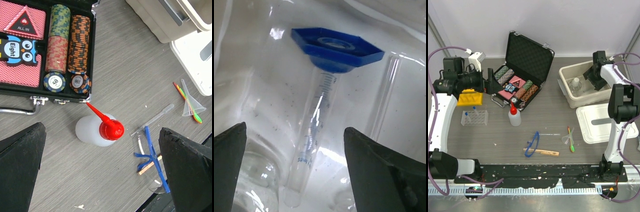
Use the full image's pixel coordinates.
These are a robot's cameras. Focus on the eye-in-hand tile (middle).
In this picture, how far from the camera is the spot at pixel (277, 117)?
0.184 m
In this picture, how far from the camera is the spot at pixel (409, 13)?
0.141 m
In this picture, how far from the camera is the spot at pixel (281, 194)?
0.225 m
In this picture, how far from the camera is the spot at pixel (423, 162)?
0.180 m
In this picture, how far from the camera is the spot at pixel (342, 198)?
0.214 m
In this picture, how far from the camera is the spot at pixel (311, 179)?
0.211 m
